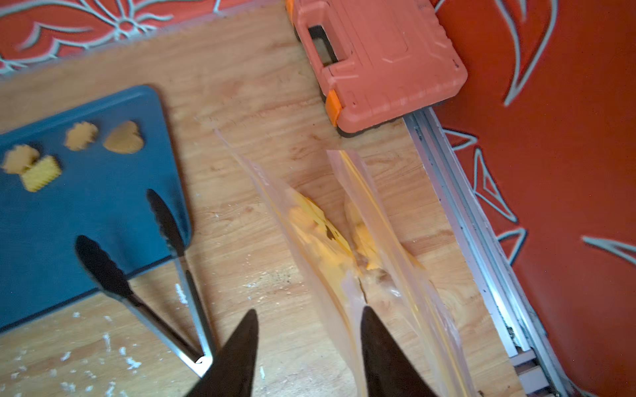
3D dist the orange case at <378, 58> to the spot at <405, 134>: 11 cm.
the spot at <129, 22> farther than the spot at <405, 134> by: 6 cm.
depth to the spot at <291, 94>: 37 cm.
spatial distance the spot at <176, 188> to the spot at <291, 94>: 22 cm.
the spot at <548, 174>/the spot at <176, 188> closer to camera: The spot at <548, 174>.
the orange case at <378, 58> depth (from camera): 32 cm.
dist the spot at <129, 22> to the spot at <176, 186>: 32 cm.
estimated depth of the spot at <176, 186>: 33 cm.
